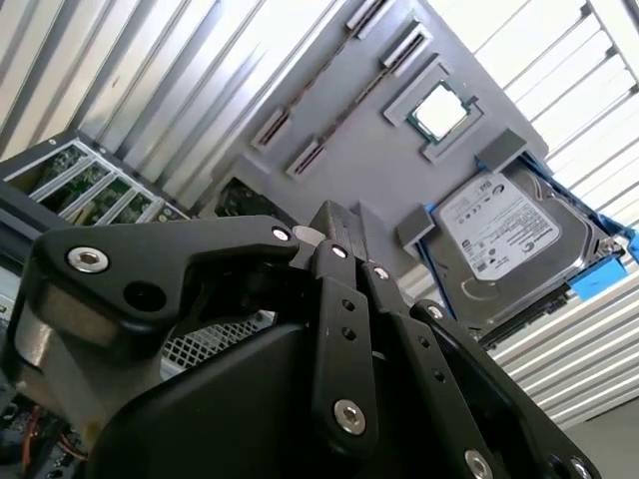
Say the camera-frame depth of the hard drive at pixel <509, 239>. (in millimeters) About 266 mm.
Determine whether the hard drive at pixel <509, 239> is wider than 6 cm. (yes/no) Yes.
